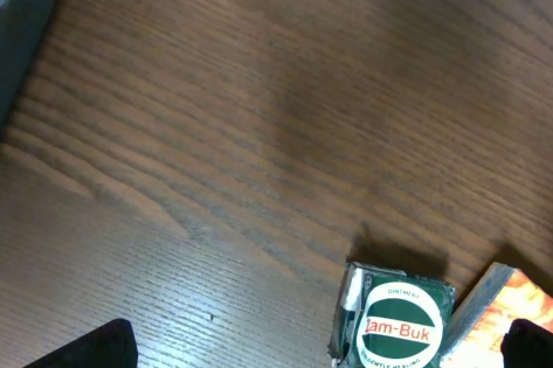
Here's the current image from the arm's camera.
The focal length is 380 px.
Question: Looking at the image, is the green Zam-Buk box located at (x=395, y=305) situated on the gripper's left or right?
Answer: In the photo, the green Zam-Buk box located at (x=395, y=305) is found to the right of the gripper.

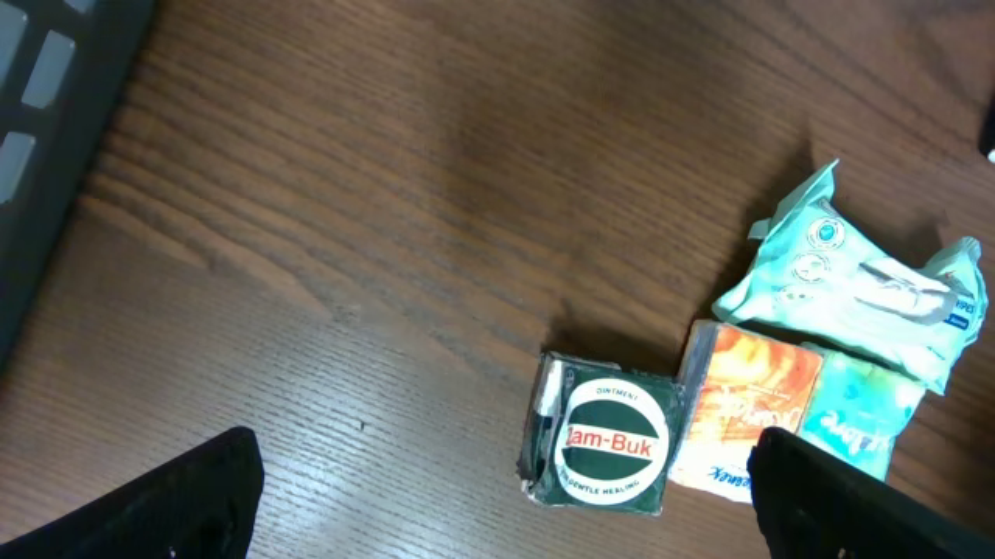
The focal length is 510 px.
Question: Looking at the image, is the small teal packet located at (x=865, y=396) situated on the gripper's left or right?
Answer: In the photo, the small teal packet located at (x=865, y=396) is found to the right of the gripper.

